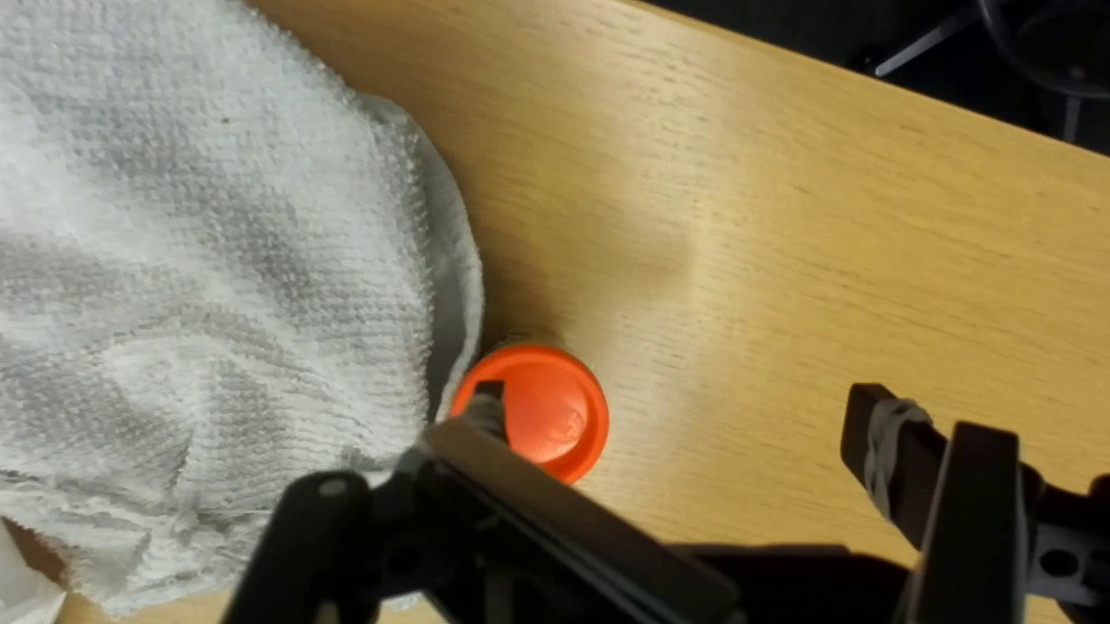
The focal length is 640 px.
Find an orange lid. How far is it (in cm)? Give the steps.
Pixel: (555, 406)
Opposite edges: (475, 367), (605, 440)
Size in the image = sqrt((605 - 475)**2 + (440 - 367)**2) = 149 px
Physical size ~ 4.8 cm
Depth = focal length * physical size / size in the image = 640 * 4.8 / 149 = 20.6 cm
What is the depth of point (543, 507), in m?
0.092
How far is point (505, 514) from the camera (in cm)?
9.2
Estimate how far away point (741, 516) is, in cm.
28.2
